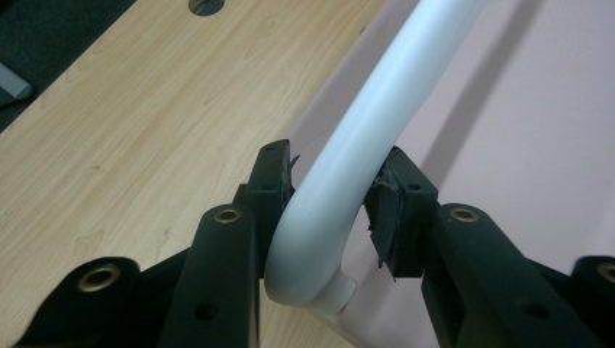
Prompt: Say which is nearer to the lens: the tabletop at (144,123) or the pink lid at (522,145).
Response: the pink lid

Prompt: Checking: how far is the spot at (564,177) from my camera right now?
Response: 204 mm

Prompt: Guess how far the spot at (354,58) is from the lens.
Response: 239 mm

Prompt: how far apart the spot at (225,138) and the tabletop at (144,123)
Response: 99 mm

Prompt: Camera distance of the spot at (302,277)?
Response: 90 mm

Prompt: At what distance from the camera does the spot at (225,138) appear?
Response: 353 mm

